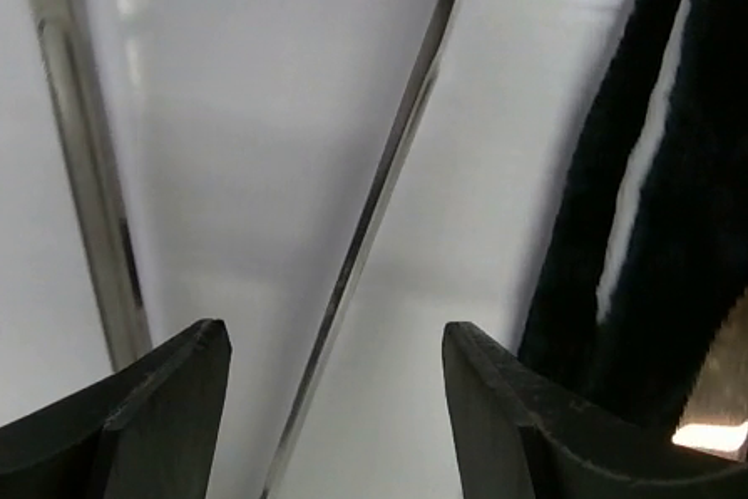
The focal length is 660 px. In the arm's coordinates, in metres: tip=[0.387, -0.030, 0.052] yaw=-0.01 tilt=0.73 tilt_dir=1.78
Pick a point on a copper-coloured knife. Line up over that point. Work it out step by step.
Copper-coloured knife: at (735, 357)
Spot straight below the gripper: (360, 296)
Gap right in the picture ≈ 0.096 m
Gap up in the picture ≈ -0.009 m
Picture right, in the arm's axes = (cos(yaw), sin(yaw)) = (cos(-0.01), sin(-0.01)) = (1.000, -0.010)
Picture up, in the arm's axes = (-sin(yaw), cos(yaw)) = (0.010, 1.000)
Move = gap right × picture right + gap up × picture up = 0.096 × (1.000, -0.010) + (-0.009) × (0.010, 1.000) = (0.096, -0.010) m
Target = tip + move = (0.387, -0.030) + (0.096, -0.010) = (0.483, -0.040) m
Length of the move = √(0.096² + (-0.010)²) = 0.097 m
Lined up before the move (within 0.02 m)? 0.097 ≥ 0.02, so no
